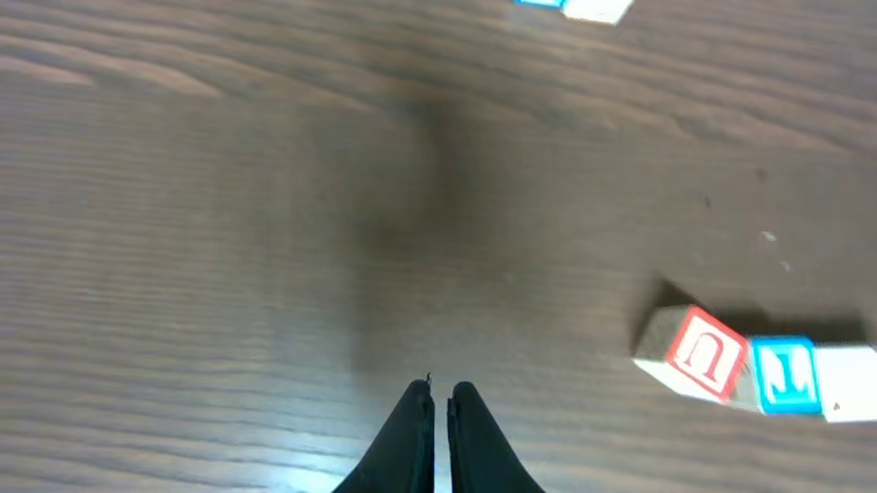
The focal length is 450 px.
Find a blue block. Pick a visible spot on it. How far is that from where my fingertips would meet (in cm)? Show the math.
Where the fingertips would meet: at (436, 405), depth ≈ 9.5 cm
Blue block: at (784, 355), depth ≈ 19.3 cm
Forward = object depth − fingertip depth = 19.3 − 9.5 = 9.8 cm
Right of the fingertips ≈ 15.1 cm
Down from the fingertips ≈ 1.3 cm
Straight-line distance = √(forward² + right² + down²) = √(9.8² + 15.1² + 1.3²) = 18.0 cm
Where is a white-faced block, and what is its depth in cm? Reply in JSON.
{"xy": [692, 354], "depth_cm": 18.9}
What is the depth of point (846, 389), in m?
0.19
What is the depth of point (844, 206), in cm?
24.4
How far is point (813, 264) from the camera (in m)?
0.23
